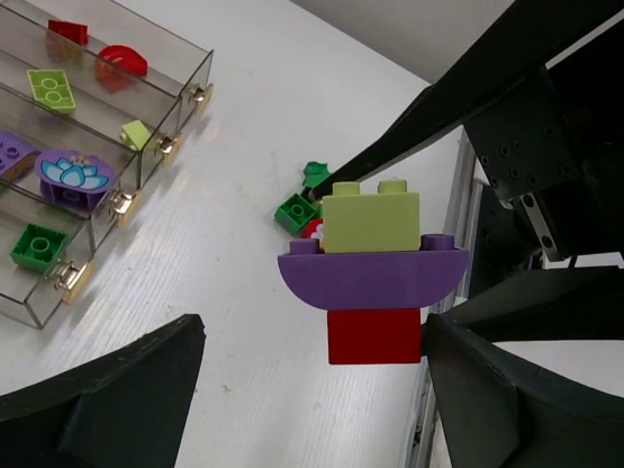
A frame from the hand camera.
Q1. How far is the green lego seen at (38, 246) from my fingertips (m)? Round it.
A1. 0.33

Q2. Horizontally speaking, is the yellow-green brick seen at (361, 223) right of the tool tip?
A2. Yes.

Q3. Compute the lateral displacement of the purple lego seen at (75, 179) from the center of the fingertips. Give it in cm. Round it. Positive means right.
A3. -21

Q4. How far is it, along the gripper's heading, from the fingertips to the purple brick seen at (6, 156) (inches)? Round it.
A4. 9

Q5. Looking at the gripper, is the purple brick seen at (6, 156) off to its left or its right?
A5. left

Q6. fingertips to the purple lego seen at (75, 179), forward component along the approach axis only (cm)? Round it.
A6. 23

